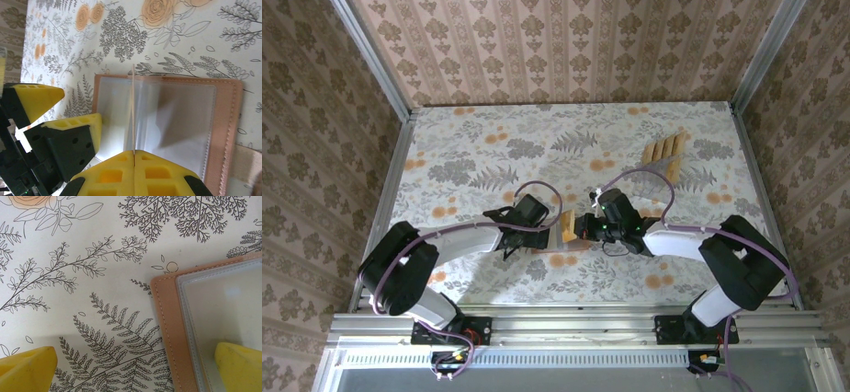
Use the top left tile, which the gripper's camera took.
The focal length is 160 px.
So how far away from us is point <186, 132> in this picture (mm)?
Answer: 125 mm
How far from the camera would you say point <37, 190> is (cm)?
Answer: 13.4 cm
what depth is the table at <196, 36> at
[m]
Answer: 0.123 m
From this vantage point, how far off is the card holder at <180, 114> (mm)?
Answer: 128 mm
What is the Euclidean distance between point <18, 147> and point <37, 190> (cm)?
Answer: 4.0 cm
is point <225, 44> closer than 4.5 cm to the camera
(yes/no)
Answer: no
